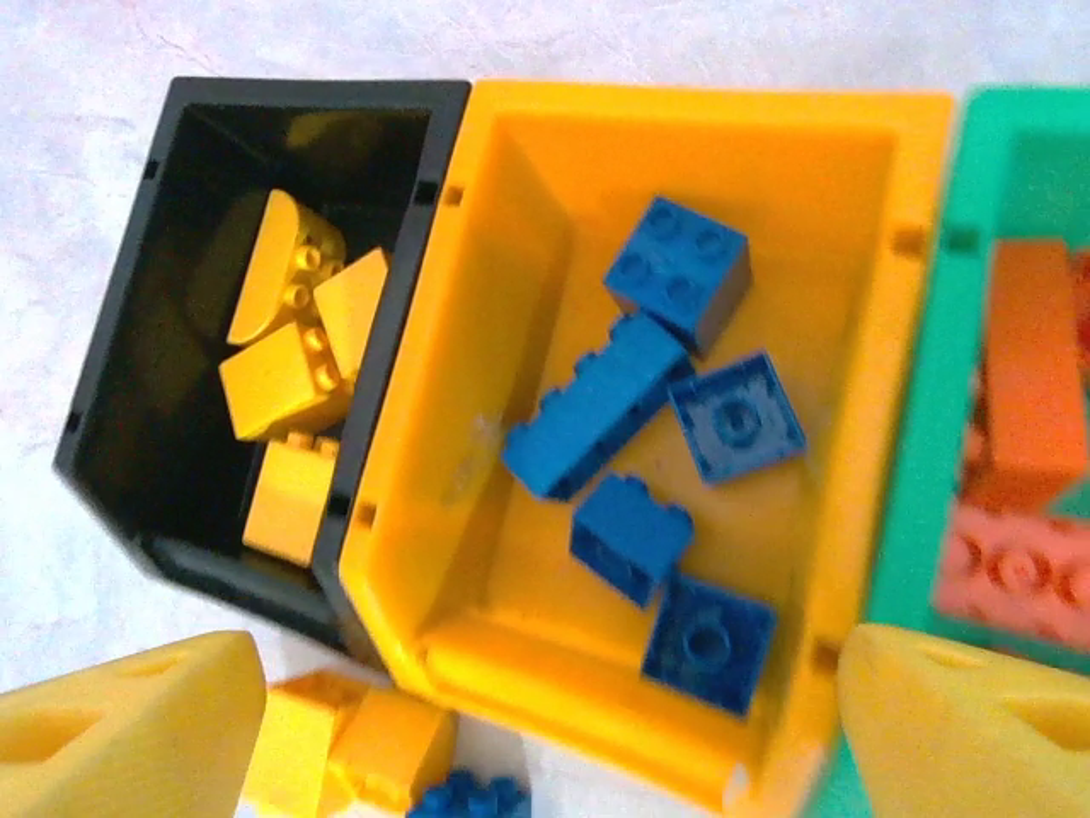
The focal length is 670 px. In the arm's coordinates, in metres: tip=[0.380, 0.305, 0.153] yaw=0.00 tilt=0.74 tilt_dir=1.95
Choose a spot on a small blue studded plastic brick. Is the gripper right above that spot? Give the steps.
Small blue studded plastic brick: pixel (712, 634)
Going straight down, the gripper lands at: (670, 609)
Error right in the picture ≈ 0.012 m
Error up in the picture ≈ -0.007 m
Picture right, in the arm's axes = (cos(yaw), sin(yaw)) = (cos(0.00), sin(0.00)) = (1.000, 0.000)
Picture up, in the arm's axes = (-sin(yaw), cos(yaw)) = (0.000, 1.000)
Move = error right × picture right + error up × picture up = 0.012 × (1.000, 0.000) + (-0.007) × (0.000, 1.000) = (0.012, -0.007) m
New position = tip + move = (0.380, 0.305) + (0.012, -0.007) = (0.392, 0.298) m
Distance to move = √(0.012² + (-0.007)²) = 0.014 m
Lined up (within 0.02 m)? 0.014 < 0.02, so yes
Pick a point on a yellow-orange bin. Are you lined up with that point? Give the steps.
Yellow-orange bin: pixel (489, 622)
Going straight down, the gripper lands at: (670, 609)
Error right in the picture ≈ -0.063 m
Error up in the picture ≈ -0.006 m
Picture right, in the arm's axes = (cos(yaw), sin(yaw)) = (cos(0.00), sin(0.00)) = (1.000, 0.000)
Picture up, in the arm's axes = (-sin(yaw), cos(yaw)) = (0.000, 1.000)
Move = error right × picture right + error up × picture up = -0.063 × (1.000, 0.000) + (-0.006) × (0.000, 1.000) = (-0.063, -0.006) m
New position = tip + move = (0.380, 0.305) + (-0.063, -0.006) = (0.317, 0.299) m
Distance to move = √((-0.063)² + (-0.006)²) = 0.063 m
Lined up (within 0.02 m)? 0.063 ≥ 0.02, so no
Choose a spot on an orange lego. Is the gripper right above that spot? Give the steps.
Orange lego: pixel (1034, 459)
Going straight down, the gripper lands at: (670, 609)
Error right in the picture ≈ 0.089 m
Error up in the picture ≈ 0.036 m
Picture right, in the arm's axes = (cos(yaw), sin(yaw)) = (cos(0.00), sin(0.00)) = (1.000, 0.000)
Picture up, in the arm's axes = (-sin(yaw), cos(yaw)) = (0.000, 1.000)
Move = error right × picture right + error up × picture up = 0.089 × (1.000, 0.000) + 0.036 × (0.000, 1.000) = (0.089, 0.036) m
New position = tip + move = (0.380, 0.305) + (0.089, 0.036) = (0.469, 0.341) m
Distance to move = √(0.089² + 0.036²) = 0.096 m
Lined up (within 0.02 m)? 0.096 ≥ 0.02, so no
